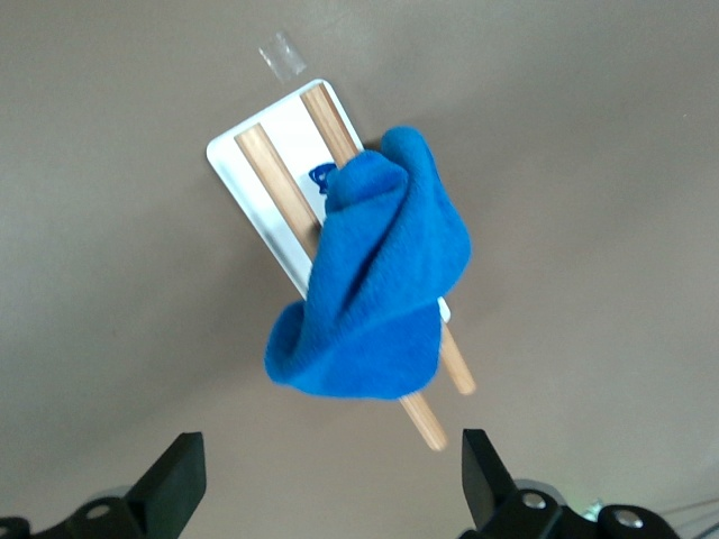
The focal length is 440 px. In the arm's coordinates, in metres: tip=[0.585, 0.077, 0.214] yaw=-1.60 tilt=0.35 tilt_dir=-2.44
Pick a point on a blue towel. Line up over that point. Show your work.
Blue towel: at (338, 337)
Where the gripper would land: (317, 374)
Error right in the picture ≈ 0.006 m
Error up in the picture ≈ 0.031 m
Picture right, in the arm's axes = (cos(yaw), sin(yaw)) = (cos(-1.60), sin(-1.60)) = (-0.029, -1.000)
Picture up, in the arm's axes = (-sin(yaw), cos(yaw)) = (1.000, -0.029)
Move = error right * picture right + error up * picture up = 0.006 * (-0.029, -1.000) + 0.031 * (1.000, -0.029) = (0.031, -0.007) m
Goal = tip + move = (0.585, 0.077) + (0.031, -0.007) = (0.616, 0.070) m
Distance to move = sqrt(0.031^2 + (-0.007)^2) = 0.032 m
Lined up before moving (within 0.02 m)? 0.032 >= 0.02, so no
